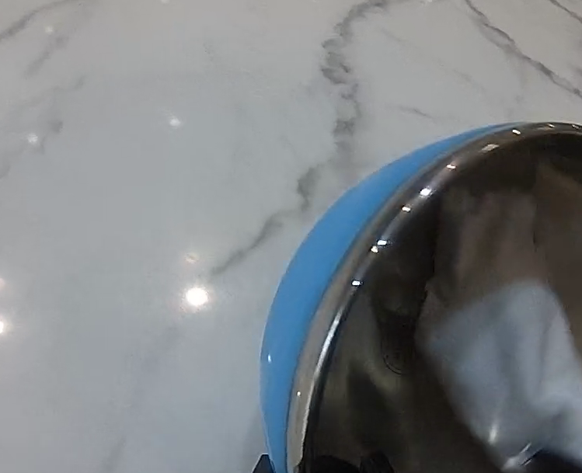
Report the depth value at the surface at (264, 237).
238 mm.

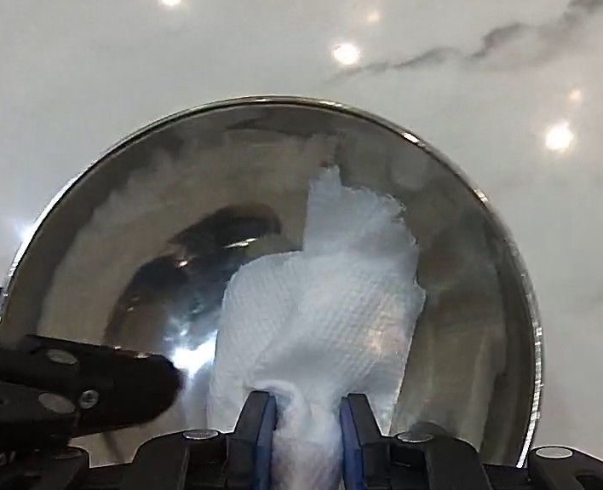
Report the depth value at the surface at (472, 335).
139 mm.

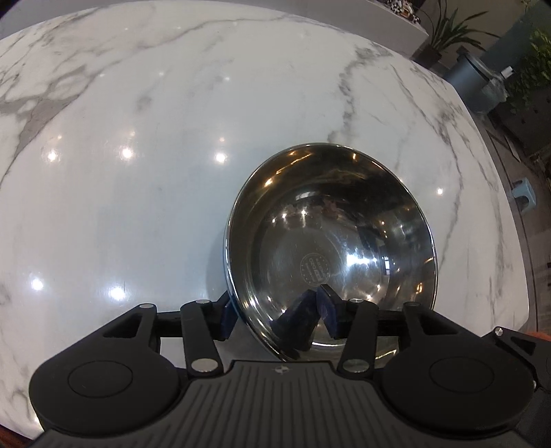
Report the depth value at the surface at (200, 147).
191 mm.

